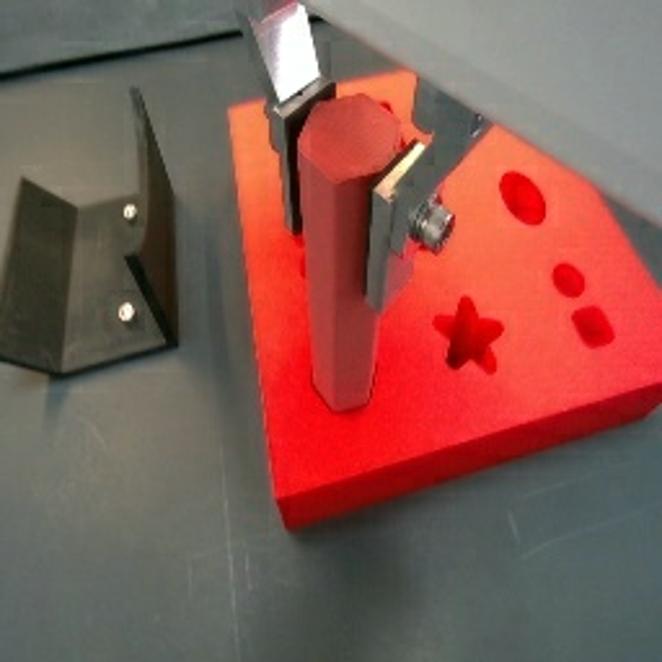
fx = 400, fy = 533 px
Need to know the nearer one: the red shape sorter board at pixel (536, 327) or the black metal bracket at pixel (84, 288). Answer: The red shape sorter board is closest.
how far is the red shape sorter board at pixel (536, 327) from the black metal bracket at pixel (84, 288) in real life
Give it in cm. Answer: Straight line: 29.7 cm.
